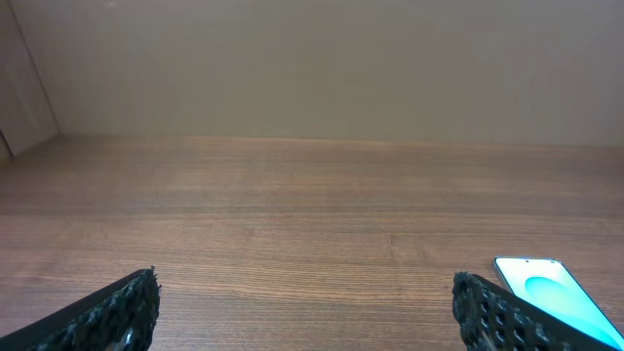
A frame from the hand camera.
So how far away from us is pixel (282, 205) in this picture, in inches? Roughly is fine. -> About 17 in.
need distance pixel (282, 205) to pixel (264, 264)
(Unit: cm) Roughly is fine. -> About 11 cm.
